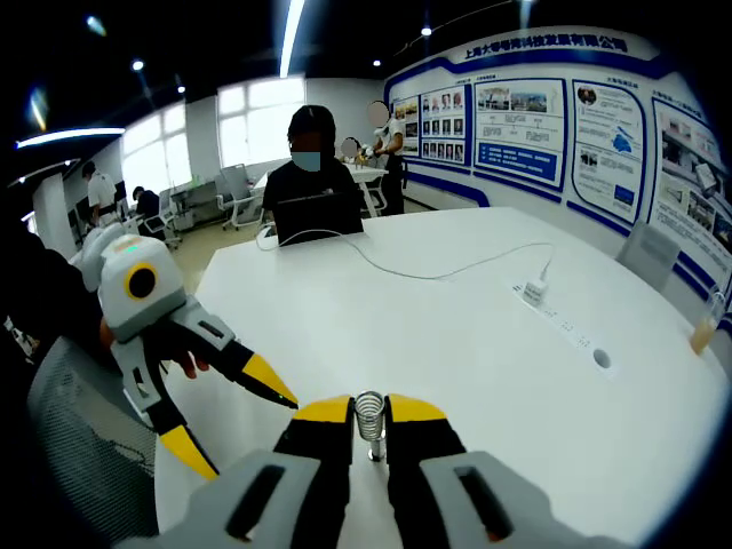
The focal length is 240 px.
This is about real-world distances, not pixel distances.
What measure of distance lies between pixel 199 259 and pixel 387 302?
3018 mm

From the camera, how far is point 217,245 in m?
2.778

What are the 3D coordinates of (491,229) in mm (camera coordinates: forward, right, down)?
(663, 371, -162)

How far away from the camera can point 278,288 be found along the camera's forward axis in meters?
0.416

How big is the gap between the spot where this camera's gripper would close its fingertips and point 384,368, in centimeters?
14.4

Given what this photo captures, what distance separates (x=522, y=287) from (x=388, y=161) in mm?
2149

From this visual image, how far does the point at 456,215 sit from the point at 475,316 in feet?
1.765

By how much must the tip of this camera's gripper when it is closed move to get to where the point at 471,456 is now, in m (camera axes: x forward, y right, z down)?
(-0.075, 0.024, -0.013)

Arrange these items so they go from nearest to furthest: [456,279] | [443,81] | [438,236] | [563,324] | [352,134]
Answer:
[563,324]
[456,279]
[438,236]
[443,81]
[352,134]

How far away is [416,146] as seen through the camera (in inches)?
135.50

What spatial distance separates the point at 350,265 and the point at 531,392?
38.4 cm

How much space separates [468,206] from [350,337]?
2.985 metres

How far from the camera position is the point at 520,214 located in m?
0.852

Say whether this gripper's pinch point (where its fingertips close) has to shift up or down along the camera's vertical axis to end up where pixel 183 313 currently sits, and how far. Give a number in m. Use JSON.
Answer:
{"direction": "up", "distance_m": 0.035}

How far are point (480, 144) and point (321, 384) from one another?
9.519ft

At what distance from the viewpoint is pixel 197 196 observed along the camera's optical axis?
3.265 m

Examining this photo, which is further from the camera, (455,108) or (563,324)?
(455,108)

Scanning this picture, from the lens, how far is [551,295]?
36.5 cm

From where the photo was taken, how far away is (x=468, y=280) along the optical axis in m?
0.418

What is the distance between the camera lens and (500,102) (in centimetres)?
168.8

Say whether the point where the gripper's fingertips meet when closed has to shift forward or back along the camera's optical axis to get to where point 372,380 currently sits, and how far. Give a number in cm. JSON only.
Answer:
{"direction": "forward", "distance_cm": 12.5}

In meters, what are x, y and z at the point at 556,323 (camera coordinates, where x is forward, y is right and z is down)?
(0.302, 0.302, 0.067)

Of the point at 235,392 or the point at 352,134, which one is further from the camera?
the point at 352,134

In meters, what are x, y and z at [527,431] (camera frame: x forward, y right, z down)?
(0.171, 0.160, 0.153)

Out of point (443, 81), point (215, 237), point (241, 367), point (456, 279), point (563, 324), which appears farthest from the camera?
point (215, 237)

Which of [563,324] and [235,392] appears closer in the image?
[235,392]

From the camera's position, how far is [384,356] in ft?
0.921
